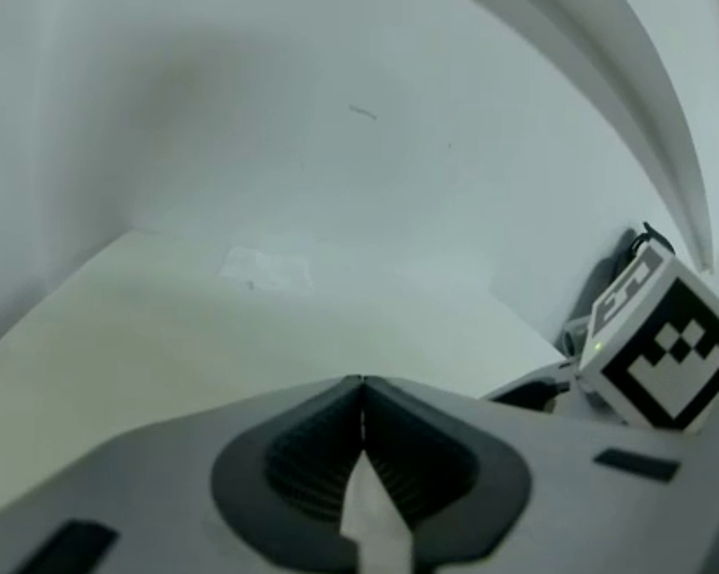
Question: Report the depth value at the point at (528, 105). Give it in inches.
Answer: 16.0 inches.

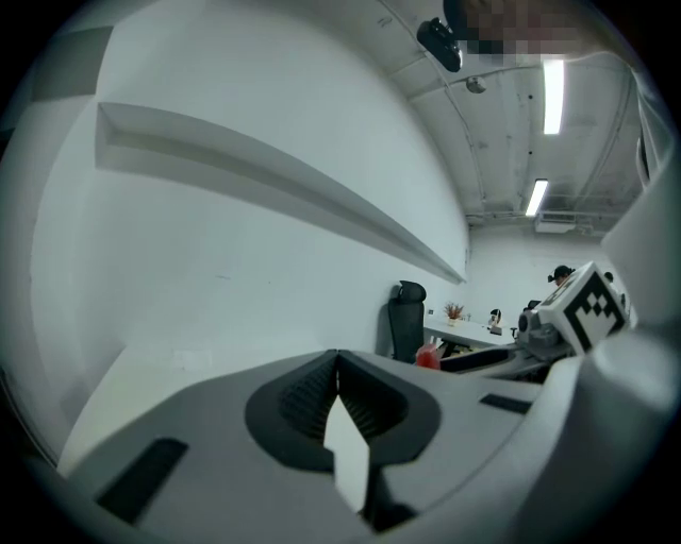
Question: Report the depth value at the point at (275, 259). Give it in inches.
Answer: 24.0 inches.

